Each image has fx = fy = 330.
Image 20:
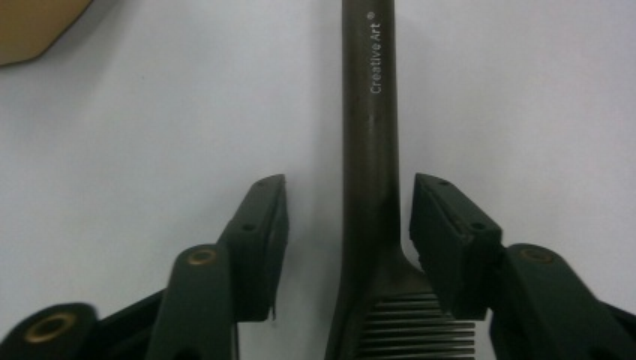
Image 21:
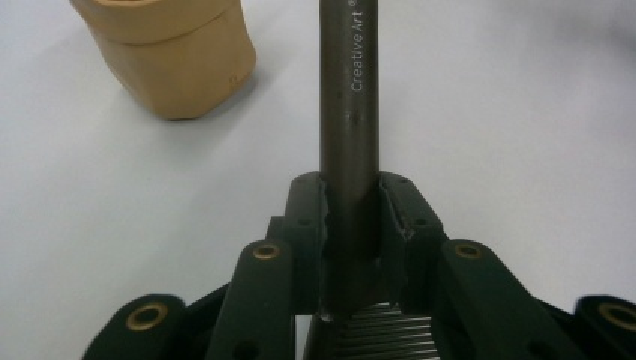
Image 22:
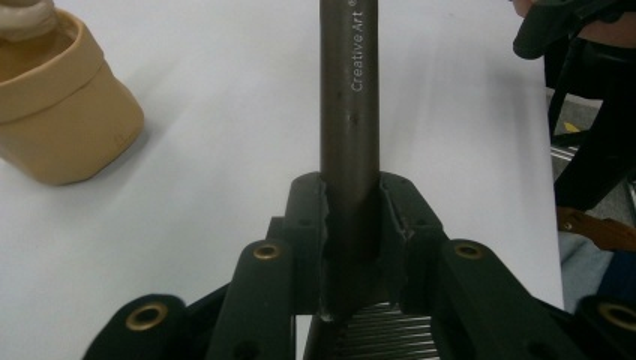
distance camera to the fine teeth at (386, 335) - 0.083 m
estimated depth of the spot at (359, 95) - 0.082 m
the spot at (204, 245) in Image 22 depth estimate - 0.193 m
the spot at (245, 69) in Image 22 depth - 0.288 m
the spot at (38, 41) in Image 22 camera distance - 0.186 m
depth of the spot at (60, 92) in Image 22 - 0.164 m
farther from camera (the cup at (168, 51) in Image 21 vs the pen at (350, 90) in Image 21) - The cup
